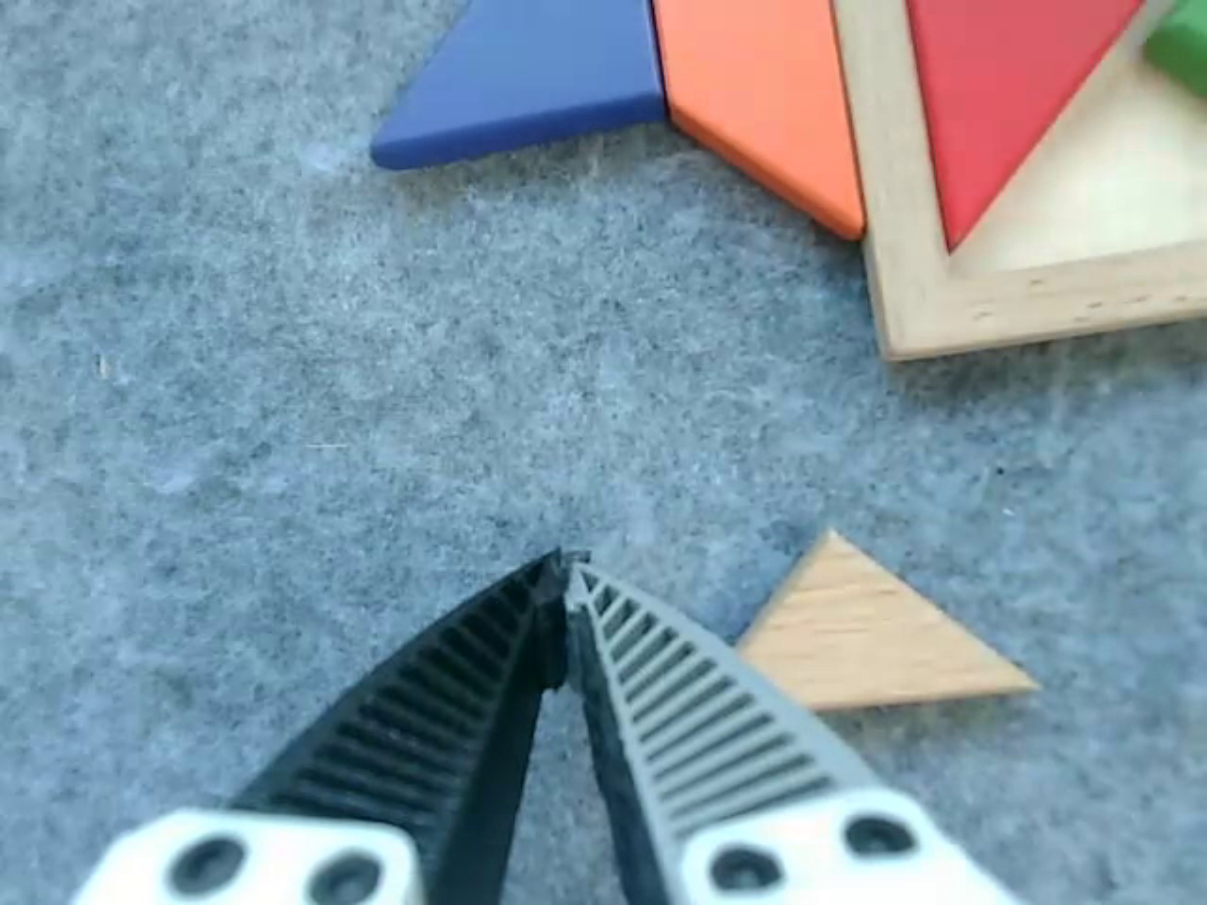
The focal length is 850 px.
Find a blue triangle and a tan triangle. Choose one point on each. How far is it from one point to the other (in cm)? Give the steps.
Blue triangle: pixel (530, 70), depth ≈ 12.6 cm
Tan triangle: pixel (843, 636), depth ≈ 11.5 cm
Offset across the image ≈ 9.2 cm
Depth offset = 12.6 - 11.5 = 1.1 cm
Straight-line distance = sqrt(offset across the image^2 + depth offset^2) = sqrt(9.2^2 + 1.1^2) = 9.3 cm
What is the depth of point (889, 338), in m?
0.12
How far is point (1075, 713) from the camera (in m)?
0.12
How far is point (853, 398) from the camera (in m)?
0.12
